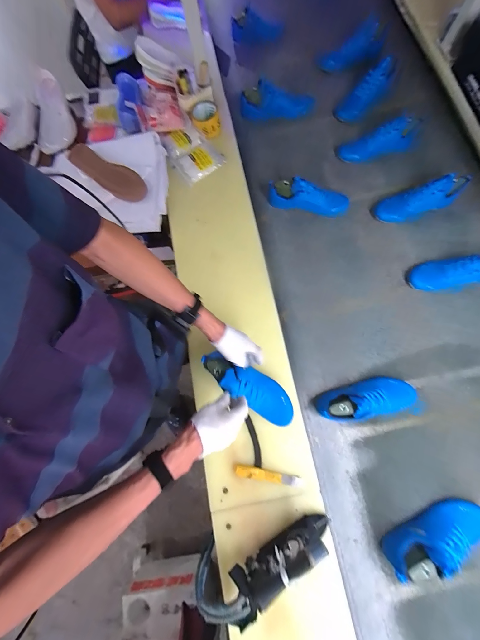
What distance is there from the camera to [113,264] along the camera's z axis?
40.7cm

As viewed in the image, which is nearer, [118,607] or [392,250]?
[392,250]

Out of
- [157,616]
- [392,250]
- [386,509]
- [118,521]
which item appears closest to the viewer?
[118,521]

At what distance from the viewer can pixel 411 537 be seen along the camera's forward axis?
1.873 feet

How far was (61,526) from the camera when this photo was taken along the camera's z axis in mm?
320

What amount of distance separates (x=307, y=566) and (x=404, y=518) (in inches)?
12.16

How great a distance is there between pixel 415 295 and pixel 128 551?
180.6 centimetres

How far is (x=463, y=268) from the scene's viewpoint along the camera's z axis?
0.688m

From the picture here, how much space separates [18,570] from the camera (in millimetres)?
278

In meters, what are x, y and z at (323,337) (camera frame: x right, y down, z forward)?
(0.247, 0.053, 0.733)

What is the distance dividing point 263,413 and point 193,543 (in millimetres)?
1079

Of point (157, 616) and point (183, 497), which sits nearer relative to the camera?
point (157, 616)

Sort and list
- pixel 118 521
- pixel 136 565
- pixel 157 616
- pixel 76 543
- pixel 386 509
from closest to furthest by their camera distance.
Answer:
pixel 76 543
pixel 118 521
pixel 386 509
pixel 157 616
pixel 136 565

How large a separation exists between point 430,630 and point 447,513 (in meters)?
0.254

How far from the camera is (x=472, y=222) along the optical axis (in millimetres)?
818

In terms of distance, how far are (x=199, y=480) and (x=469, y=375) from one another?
4.071ft

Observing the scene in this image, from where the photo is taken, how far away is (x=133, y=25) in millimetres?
1016

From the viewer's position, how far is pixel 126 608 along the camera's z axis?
1.000 metres

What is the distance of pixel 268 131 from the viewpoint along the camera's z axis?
917mm

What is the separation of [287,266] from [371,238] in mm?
283

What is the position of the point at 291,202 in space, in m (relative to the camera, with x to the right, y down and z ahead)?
(0.168, -0.382, 0.807)

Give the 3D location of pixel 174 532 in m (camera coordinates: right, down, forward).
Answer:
(-0.329, 1.061, 1.238)

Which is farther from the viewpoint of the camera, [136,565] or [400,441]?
[136,565]
